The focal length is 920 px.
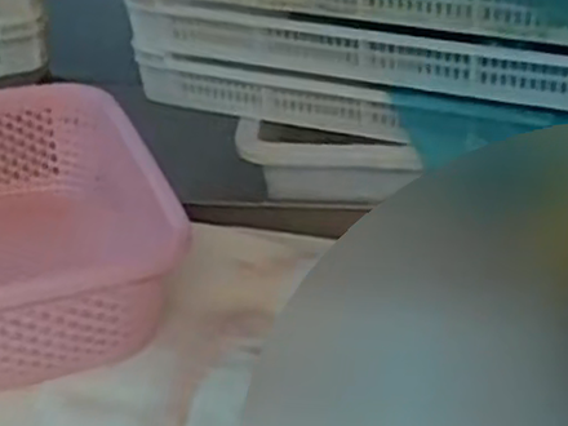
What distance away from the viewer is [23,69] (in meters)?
1.000

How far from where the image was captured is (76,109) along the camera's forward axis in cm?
86.3

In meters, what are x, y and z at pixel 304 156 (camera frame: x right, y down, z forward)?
(0.019, -0.052, 0.848)

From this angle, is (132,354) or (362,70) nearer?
(132,354)

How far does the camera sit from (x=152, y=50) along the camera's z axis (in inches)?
34.92

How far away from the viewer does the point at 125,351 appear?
2.174 ft

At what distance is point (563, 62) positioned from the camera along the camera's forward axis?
0.729 metres

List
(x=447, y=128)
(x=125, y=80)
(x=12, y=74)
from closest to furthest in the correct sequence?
(x=447, y=128) < (x=12, y=74) < (x=125, y=80)

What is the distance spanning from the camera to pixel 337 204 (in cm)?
88.2

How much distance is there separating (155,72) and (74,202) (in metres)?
0.149

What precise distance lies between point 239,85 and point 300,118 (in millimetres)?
66

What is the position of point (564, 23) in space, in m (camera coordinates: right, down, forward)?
(0.220, -0.148, 0.709)

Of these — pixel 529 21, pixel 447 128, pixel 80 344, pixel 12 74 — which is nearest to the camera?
pixel 80 344

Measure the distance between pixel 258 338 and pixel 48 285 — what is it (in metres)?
0.177

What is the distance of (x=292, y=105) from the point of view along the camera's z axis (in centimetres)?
86.8

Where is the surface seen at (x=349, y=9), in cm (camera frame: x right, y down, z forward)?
(5.6, -17.5, 78.1)

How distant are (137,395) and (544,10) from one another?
1.377ft

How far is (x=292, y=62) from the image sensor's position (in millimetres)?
838

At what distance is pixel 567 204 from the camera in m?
1.324

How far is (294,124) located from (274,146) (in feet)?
0.144

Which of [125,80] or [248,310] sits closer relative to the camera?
[248,310]

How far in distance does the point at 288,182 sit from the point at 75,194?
19.9 cm

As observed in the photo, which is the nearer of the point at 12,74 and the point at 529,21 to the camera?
the point at 529,21
